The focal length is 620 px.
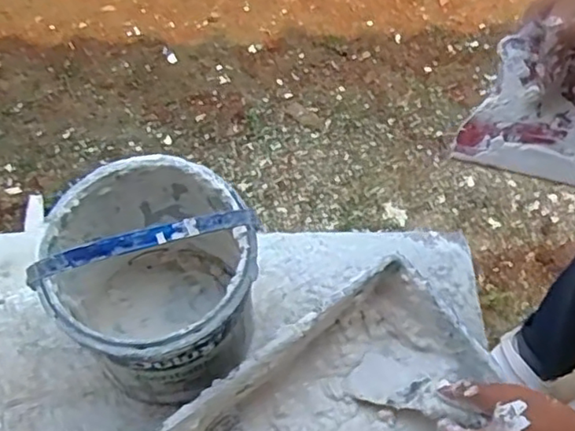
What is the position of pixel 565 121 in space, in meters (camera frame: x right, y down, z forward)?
(0.222, -0.075, 0.490)

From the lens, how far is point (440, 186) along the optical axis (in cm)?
139.2

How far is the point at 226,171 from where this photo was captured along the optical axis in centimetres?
140.9

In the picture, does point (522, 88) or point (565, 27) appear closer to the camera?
point (565, 27)

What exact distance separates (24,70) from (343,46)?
78.8cm

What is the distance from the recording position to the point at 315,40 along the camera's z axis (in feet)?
5.183

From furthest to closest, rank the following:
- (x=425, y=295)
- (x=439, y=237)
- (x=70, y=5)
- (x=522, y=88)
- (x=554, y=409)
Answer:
(x=70, y=5) → (x=439, y=237) → (x=425, y=295) → (x=522, y=88) → (x=554, y=409)

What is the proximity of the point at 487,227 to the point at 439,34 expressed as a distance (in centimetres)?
54.1

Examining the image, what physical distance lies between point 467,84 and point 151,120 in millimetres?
773

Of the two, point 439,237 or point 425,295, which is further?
point 439,237

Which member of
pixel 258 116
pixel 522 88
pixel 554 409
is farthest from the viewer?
pixel 258 116

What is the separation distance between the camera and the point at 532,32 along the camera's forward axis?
1.554ft

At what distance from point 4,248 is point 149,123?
883 mm

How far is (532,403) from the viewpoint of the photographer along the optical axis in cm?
41.9

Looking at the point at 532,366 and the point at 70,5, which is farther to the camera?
the point at 70,5

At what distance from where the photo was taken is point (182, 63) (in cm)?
155.5

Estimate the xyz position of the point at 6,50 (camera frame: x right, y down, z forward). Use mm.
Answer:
(-697, -410, 1567)

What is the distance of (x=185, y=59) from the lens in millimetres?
1562

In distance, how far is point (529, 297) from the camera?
129.1 cm

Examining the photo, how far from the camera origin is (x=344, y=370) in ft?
1.844

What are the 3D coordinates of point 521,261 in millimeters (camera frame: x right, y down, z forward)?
(510, 100, 1337)

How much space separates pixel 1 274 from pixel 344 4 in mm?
1272

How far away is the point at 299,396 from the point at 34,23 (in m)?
1.417
